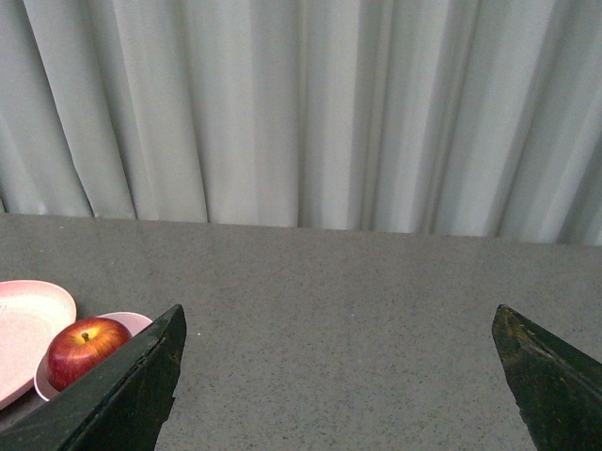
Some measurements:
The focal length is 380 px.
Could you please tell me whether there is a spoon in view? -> No, there is no spoon in view.
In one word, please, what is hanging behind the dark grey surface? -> Curtain
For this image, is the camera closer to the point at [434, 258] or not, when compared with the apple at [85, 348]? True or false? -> False.
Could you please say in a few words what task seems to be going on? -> Putting an apple in a bowl
